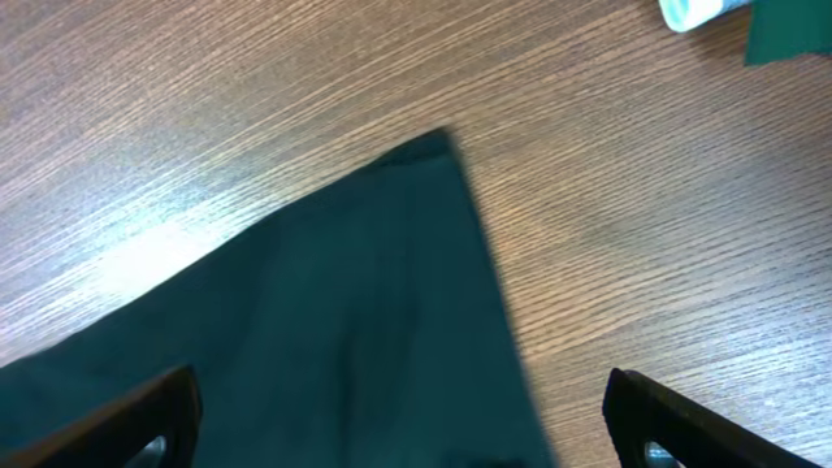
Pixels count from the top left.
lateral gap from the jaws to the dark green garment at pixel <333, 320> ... left by 4 centimeters
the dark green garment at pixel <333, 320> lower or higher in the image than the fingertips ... higher
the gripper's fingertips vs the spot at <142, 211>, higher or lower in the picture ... lower
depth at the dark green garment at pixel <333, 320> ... 23 centimeters
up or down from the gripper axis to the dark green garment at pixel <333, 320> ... down
